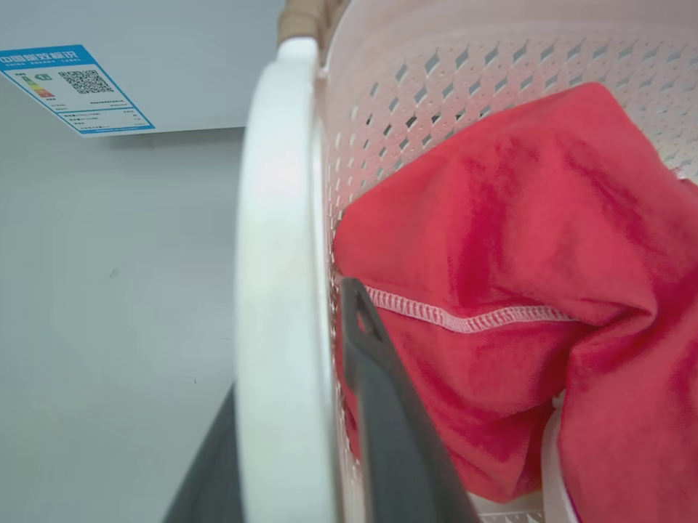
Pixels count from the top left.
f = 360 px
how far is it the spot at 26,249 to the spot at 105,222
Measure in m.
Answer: 0.053
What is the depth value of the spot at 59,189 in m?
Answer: 0.217
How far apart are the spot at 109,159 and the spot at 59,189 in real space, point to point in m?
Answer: 0.039
